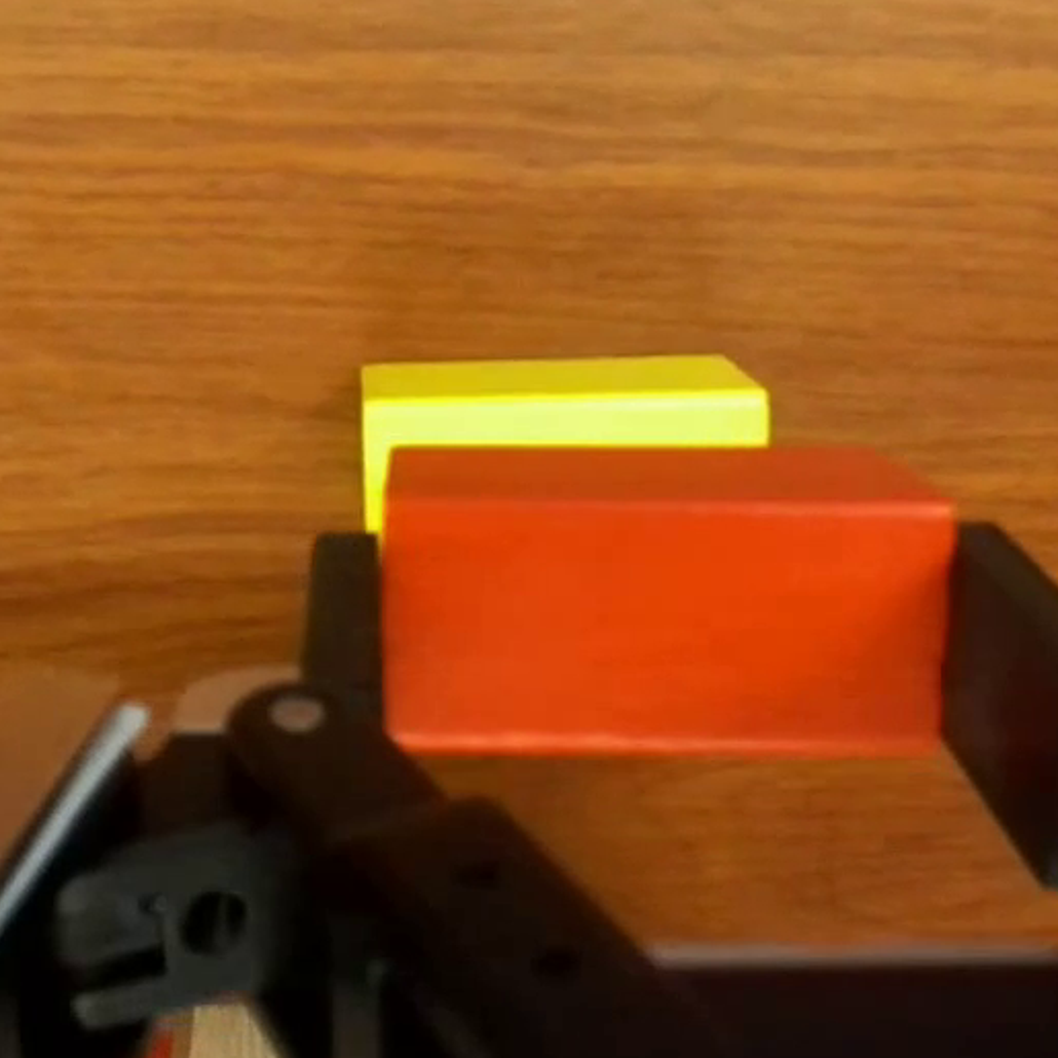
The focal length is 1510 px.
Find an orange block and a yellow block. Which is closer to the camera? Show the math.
Orange block: pixel (668, 635), depth: about 15.9 cm
Yellow block: pixel (565, 409), depth: about 22.0 cm
Comparison: 15.9 < 22.0
Answer: orange block
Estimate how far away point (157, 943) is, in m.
0.11
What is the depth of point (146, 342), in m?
0.25
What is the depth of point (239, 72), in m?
0.24
